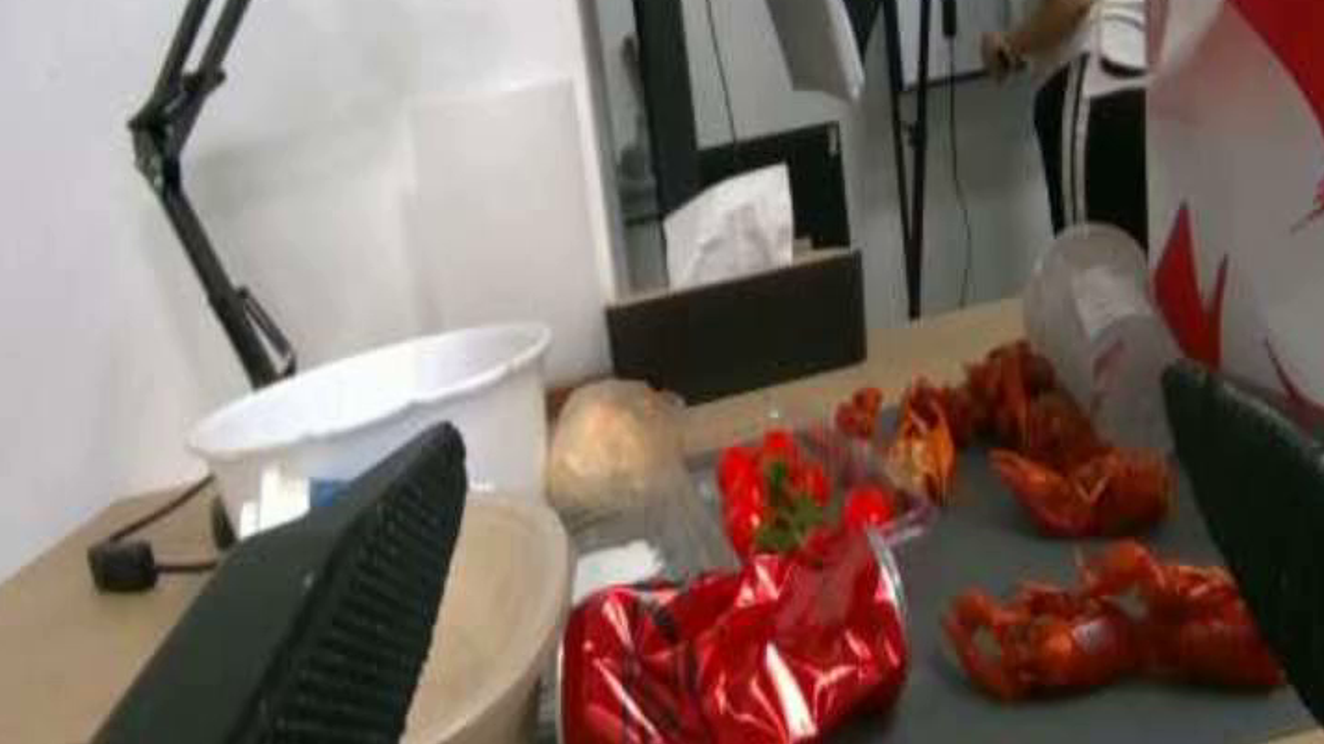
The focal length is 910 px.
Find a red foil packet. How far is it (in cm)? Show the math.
Position in the image: (717, 674)
Edge pixels: (559, 711), (905, 623)
Size in pixels = √((905 − 559)² + (711 − 623)²) = 357 px
Actual size ≈ 12.6 cm
Depth = focal length × actual size / size in pixels = 910 × 12.6 / 357 = 32.1 cm
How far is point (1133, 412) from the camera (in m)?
0.502
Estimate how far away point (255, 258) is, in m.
0.830
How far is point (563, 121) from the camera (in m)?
0.800
